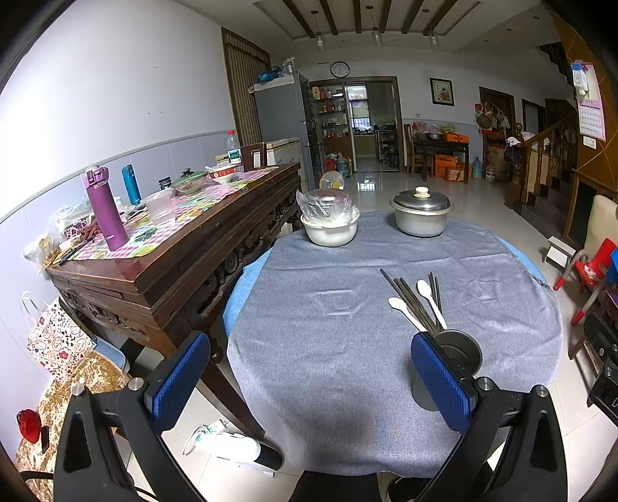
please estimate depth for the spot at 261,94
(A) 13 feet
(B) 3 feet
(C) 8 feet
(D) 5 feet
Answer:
C
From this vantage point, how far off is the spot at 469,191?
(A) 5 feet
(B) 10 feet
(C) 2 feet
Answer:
B
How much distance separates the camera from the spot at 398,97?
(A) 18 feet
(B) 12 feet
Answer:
B
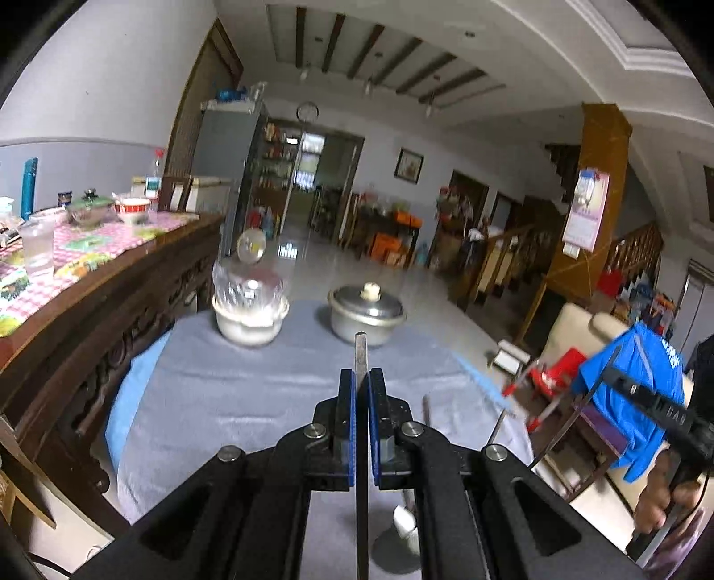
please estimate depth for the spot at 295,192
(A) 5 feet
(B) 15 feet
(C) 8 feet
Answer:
B
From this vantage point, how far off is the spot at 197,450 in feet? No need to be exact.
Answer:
1 foot.
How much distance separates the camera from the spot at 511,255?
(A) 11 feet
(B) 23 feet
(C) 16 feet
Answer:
A
